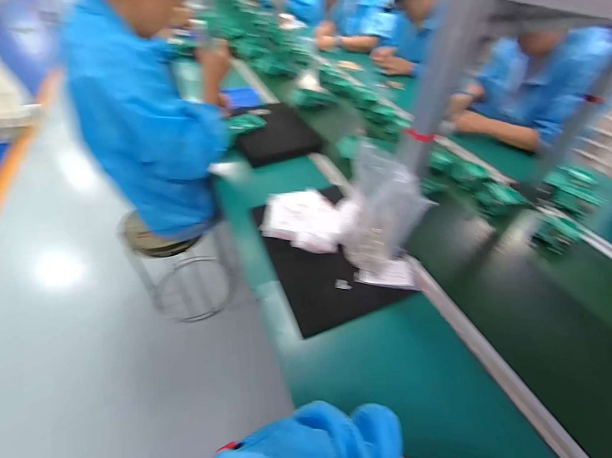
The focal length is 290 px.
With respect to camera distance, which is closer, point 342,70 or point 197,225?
point 197,225

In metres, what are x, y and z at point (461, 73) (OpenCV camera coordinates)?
(0.593, -0.593, 1.110)

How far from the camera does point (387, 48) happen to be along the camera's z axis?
148.3 centimetres

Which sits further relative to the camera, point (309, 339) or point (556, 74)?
point (556, 74)

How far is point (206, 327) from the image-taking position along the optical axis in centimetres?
177.0

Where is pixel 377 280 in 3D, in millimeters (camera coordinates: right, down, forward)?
(137, 99, 562)

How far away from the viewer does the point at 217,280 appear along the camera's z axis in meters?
1.265

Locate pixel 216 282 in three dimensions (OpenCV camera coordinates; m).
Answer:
(-0.385, 0.234, 1.264)

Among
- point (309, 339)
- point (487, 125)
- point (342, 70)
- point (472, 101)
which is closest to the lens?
point (309, 339)

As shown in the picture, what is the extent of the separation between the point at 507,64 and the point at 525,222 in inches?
23.52

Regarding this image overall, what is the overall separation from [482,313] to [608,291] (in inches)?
11.37

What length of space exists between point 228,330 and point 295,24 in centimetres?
212.4

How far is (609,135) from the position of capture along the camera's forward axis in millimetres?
1225

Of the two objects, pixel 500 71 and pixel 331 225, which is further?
pixel 500 71

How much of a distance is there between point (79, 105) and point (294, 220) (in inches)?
21.27

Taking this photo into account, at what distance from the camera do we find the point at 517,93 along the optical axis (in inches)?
38.13

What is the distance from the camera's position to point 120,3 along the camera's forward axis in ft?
2.218

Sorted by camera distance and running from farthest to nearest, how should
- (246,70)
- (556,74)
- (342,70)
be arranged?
1. (342,70)
2. (246,70)
3. (556,74)

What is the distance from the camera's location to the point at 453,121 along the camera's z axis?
1019mm

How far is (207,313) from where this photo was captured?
133.5 centimetres

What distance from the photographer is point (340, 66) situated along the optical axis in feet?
5.115

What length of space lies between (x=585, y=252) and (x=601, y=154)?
3.282 feet

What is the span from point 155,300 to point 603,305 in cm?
152.5
